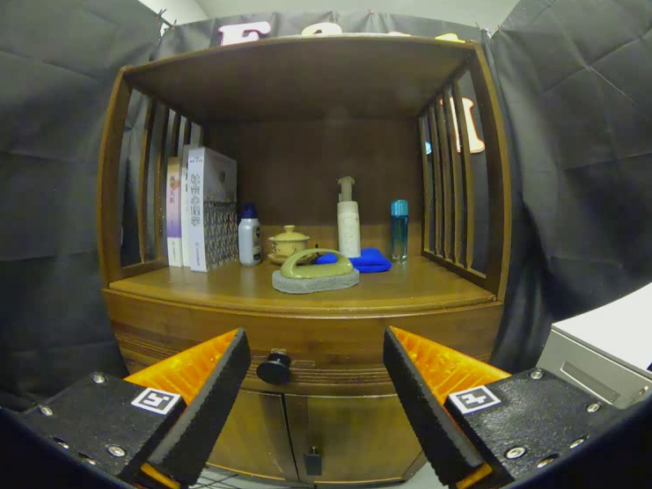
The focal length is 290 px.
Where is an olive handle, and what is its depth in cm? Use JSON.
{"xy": [315, 268], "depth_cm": 39.6}
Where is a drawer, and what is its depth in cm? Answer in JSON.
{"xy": [308, 344], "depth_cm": 29.3}
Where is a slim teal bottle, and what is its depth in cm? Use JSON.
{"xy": [399, 229], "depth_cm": 55.4}
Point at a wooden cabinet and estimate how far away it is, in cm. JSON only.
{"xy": [308, 419], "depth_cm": 29.0}
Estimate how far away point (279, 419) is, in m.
0.292
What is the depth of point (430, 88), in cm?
44.6
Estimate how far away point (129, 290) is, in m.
0.321
